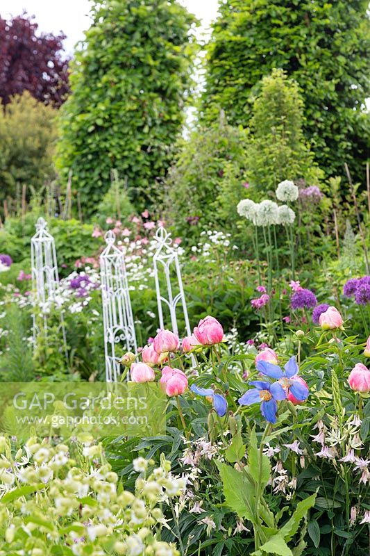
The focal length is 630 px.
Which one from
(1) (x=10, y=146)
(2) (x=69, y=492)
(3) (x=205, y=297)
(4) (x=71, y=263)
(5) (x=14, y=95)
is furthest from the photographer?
(5) (x=14, y=95)

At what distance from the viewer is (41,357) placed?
427cm

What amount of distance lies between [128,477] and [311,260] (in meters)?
3.38

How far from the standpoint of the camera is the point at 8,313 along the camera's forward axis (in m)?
4.43

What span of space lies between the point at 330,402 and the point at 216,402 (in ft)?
1.41

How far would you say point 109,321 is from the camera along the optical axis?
13.5 feet

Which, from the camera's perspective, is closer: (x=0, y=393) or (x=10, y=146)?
(x=0, y=393)

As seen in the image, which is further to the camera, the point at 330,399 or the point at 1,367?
the point at 1,367

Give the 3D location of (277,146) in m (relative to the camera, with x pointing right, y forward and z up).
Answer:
(0.73, 5.03, 1.04)

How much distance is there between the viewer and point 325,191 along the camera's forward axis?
629 centimetres

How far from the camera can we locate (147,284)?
189 inches

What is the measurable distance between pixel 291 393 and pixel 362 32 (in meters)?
6.55

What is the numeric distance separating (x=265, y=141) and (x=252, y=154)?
16cm

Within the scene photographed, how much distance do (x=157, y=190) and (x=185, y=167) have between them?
47.3 inches

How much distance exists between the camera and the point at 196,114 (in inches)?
293

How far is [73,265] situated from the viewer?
6.59m

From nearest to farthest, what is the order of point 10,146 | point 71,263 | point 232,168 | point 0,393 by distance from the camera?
1. point 0,393
2. point 232,168
3. point 71,263
4. point 10,146

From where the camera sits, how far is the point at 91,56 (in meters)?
7.57

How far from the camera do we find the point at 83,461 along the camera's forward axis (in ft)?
4.51

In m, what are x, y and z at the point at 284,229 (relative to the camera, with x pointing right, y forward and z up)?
(0.80, 5.06, 0.38)

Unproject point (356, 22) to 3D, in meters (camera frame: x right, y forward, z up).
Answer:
(1.88, 6.97, 2.80)

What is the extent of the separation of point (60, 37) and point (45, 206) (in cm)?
1009
